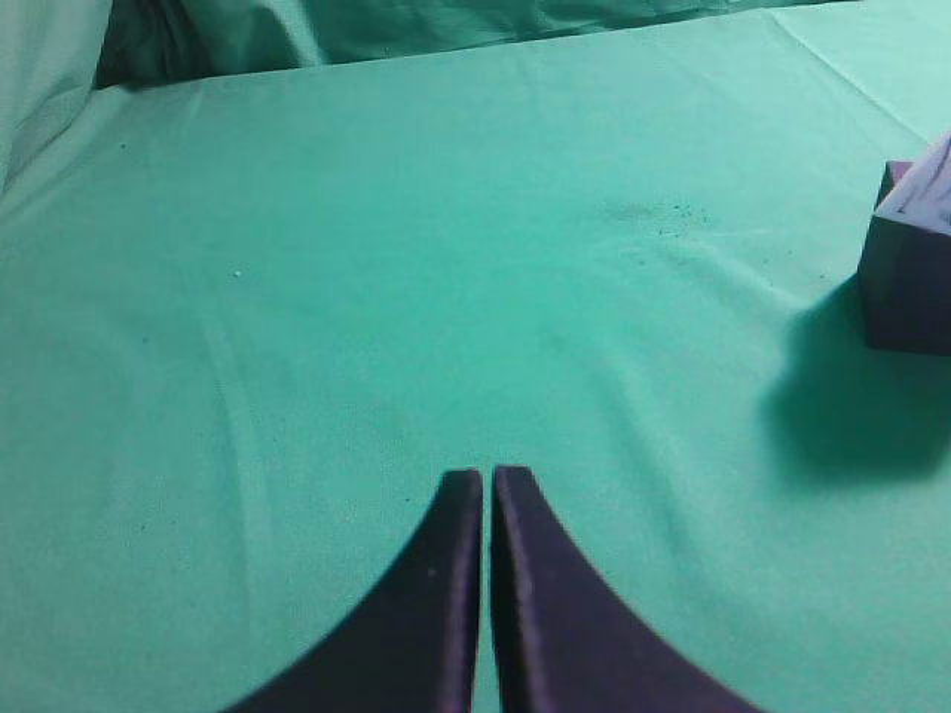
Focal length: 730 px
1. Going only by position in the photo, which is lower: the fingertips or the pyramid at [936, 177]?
The fingertips are lower in the photo.
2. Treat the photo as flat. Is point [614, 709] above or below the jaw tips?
Point [614, 709] appears below the jaw tips in the photo.
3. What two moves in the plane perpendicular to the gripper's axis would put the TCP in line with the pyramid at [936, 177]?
It's 19 cm right and 2 cm up in the gripper's frame.
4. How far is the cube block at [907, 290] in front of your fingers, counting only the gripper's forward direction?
19 cm or so.
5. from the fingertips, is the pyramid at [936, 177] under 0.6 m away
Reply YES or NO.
YES
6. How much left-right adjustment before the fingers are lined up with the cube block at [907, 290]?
17 cm right.
